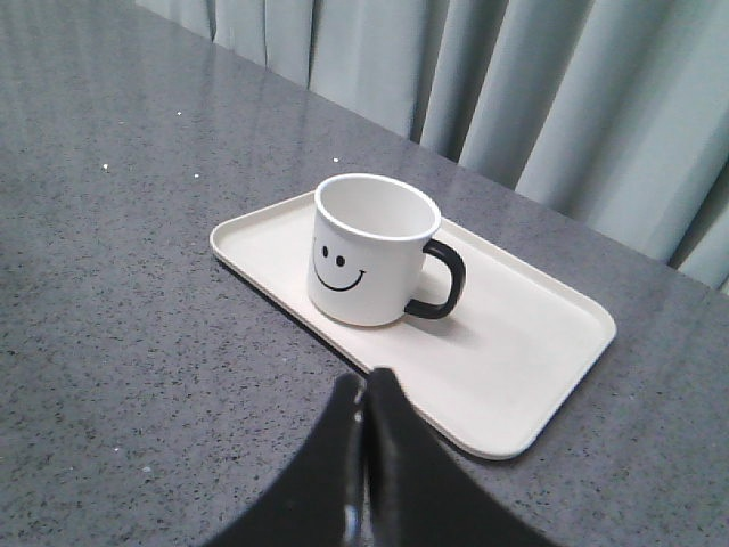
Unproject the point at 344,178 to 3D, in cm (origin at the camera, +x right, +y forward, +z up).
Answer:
(-1.3, 43.4, 6.3)

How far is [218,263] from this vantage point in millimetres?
465

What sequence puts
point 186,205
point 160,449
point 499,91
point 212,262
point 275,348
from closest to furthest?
point 160,449 → point 275,348 → point 212,262 → point 186,205 → point 499,91

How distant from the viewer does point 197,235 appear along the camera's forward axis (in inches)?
19.41

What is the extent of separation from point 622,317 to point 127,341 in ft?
1.347

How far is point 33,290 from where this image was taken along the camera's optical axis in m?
0.403

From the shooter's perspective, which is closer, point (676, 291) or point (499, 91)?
point (676, 291)

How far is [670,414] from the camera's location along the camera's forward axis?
0.414 metres

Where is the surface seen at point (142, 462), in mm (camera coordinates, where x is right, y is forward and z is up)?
(-120, 311, -111)

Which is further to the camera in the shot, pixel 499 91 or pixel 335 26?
pixel 335 26

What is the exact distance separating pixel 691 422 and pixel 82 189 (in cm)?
53.9

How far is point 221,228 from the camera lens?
48.4 cm

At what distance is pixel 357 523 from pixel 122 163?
0.572m

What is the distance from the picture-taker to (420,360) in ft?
1.344

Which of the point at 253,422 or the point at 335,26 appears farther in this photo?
the point at 335,26

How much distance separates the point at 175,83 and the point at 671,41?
59.6 centimetres

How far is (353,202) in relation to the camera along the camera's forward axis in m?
0.447

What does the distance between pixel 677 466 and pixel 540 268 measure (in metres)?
0.219

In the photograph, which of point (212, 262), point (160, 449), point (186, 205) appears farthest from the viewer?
point (186, 205)

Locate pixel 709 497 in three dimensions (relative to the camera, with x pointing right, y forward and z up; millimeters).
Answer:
(221, 358, -150)

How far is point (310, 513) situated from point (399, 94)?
724mm

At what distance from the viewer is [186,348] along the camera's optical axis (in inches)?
15.09

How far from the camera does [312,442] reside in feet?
0.279
